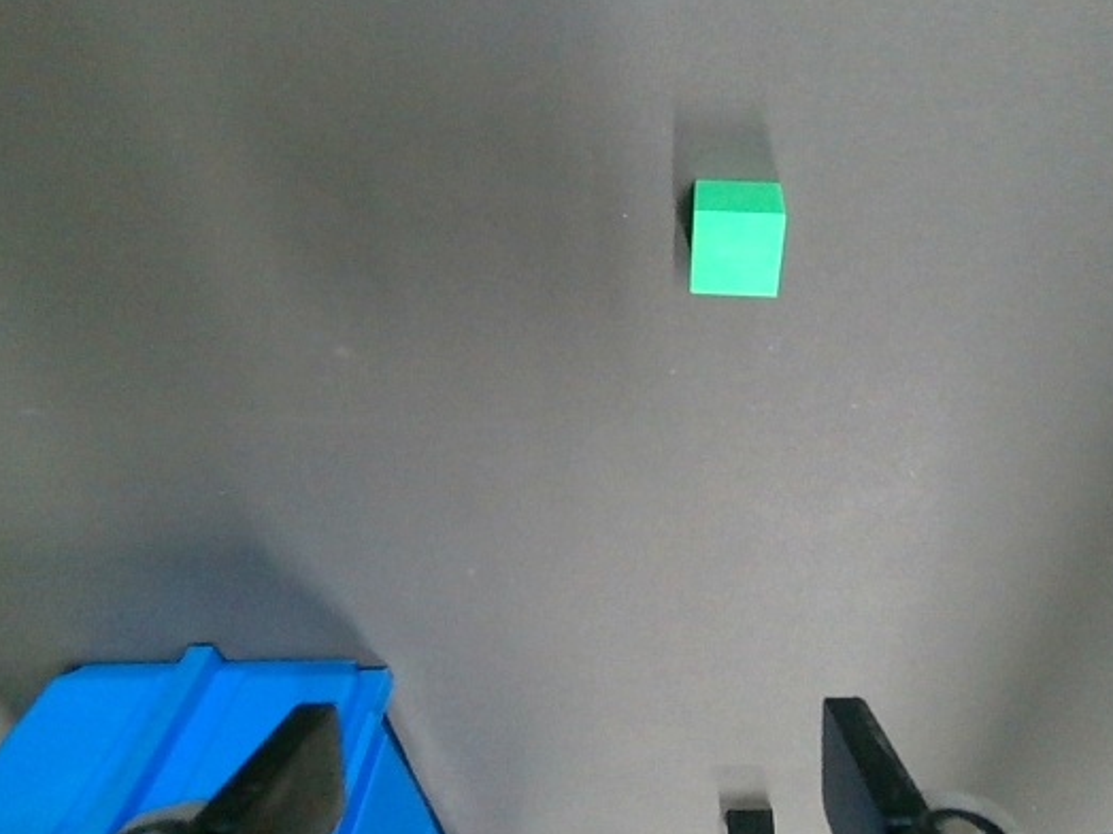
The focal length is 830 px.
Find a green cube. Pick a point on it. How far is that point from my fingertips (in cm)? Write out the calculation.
Where the fingertips would meet: pixel (584, 755), depth: about 16.4 cm
Green cube: pixel (737, 215), depth: about 31.7 cm
Forward = object depth - fingertip depth = 31.7 - 16.4 = 15.3 cm
Right of the fingertips: about 4.9 cm
Down from the fingertips: about -15.0 cm
Distance = sqrt(forward^2 + right^2 + down^2) = sqrt(15.3^2 + 4.9^2 + (-15.0)^2) = 22.0 cm
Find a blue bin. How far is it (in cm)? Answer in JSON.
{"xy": [115, 743], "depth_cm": 49.7}
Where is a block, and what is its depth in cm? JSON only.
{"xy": [750, 828], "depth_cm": 62.6}
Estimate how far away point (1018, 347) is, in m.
0.377
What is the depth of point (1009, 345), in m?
0.377
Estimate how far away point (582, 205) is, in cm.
35.0
